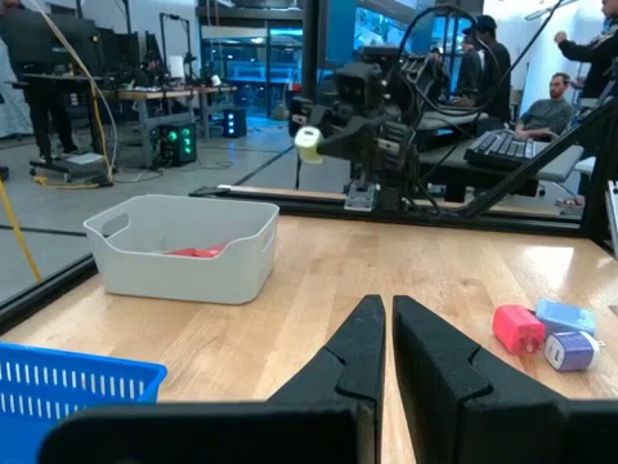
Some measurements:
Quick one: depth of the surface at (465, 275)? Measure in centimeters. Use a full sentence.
Looking through the camera, the surface at (465, 275) is about 58.5 centimeters away.
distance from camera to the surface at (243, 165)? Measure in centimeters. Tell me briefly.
The surface at (243, 165) is at a depth of 411.7 centimeters.
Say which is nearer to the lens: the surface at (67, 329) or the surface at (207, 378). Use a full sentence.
Weighing the surface at (67, 329) against the surface at (207, 378) for camera distance, the nearer is the surface at (207, 378).
